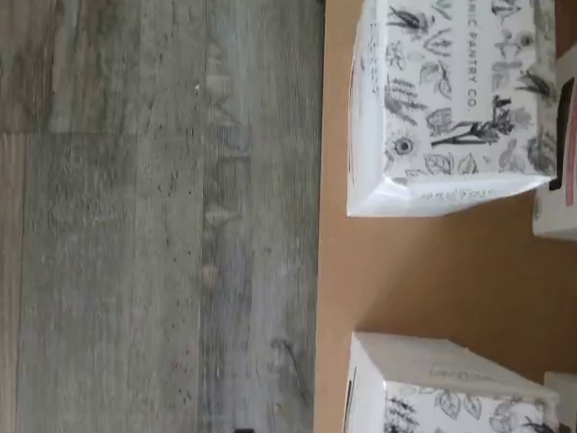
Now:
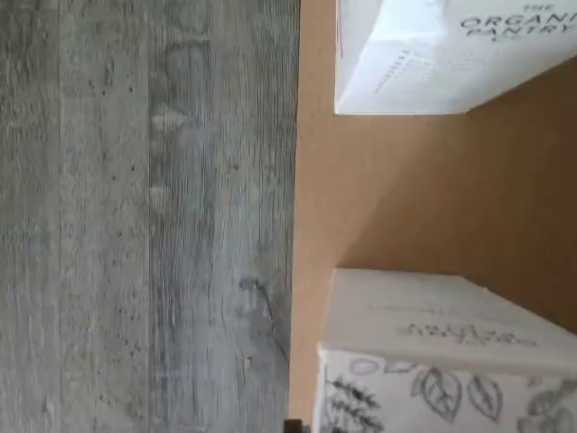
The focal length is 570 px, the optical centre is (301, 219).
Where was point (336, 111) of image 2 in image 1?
[348, 214]
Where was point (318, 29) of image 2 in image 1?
[334, 156]
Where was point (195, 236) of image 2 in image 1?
[236, 306]
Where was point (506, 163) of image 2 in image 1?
[473, 253]
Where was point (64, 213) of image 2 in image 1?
[135, 287]
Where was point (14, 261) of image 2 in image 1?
[94, 326]
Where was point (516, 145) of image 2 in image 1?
[480, 240]
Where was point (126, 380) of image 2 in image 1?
[179, 423]
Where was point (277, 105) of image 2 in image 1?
[301, 204]
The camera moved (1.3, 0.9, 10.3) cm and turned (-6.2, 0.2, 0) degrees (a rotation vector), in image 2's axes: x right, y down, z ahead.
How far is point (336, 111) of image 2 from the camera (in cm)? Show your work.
Match in image 1: (348, 214)
Lens distortion: small
With the camera's turn undone = (348, 214) rotated by (6.2, -0.2, 0) degrees = (346, 152)
Disparity in y = 152 - 111 = 41 px
Pixels from centre = 152 - 219 = -67 px
Depth = (focal length * move down - pixels from centre * move ahead) / disparity = (570 * 0.9 - (-67) * 10.3) / 41 = (513 - (-690.1)) / 41 = 1203.1 / 41 = 29.3 cm
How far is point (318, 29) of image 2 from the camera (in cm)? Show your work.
Match in image 1: (334, 156)
Lens distortion: small
With the camera's turn undone = (334, 156) rotated by (6.2, -0.2, 0) degrees = (333, 93)
Disparity in y = 93 - 29 = 64 px
Pixels from centre = 93 - 219 = -126 px
Depth = (focal length * move down - pixels from centre * move ahead) / disparity = (570 * 0.9 - (-126) * 10.3) / 64 = (513 - (-1297.8)) / 64 = 1810.8 / 64 = 28.3 cm
